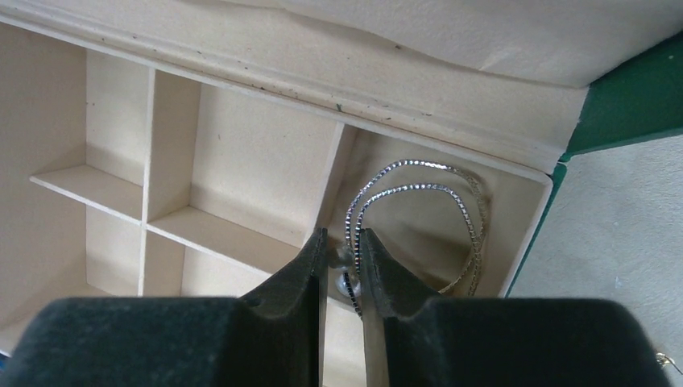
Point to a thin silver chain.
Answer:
(415, 187)

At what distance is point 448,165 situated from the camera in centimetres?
15.0

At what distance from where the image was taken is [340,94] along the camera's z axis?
105 mm

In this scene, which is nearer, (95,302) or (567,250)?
(95,302)

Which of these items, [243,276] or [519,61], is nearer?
[519,61]

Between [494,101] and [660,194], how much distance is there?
10.4cm

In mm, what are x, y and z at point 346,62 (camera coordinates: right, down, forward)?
(0, -40, 102)

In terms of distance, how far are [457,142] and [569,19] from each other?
42mm

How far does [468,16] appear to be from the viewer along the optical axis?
0.230 feet

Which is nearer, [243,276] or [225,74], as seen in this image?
[225,74]

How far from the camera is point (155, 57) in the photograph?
116 mm

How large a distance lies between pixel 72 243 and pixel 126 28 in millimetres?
160

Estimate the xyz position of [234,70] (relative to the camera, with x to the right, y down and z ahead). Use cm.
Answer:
(-3.6, -4.1, 11.0)

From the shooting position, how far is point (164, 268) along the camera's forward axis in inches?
7.53

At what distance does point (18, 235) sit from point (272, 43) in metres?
0.177

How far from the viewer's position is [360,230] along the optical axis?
0.154 meters

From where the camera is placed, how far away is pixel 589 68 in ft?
0.258

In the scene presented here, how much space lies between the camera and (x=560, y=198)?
153 millimetres
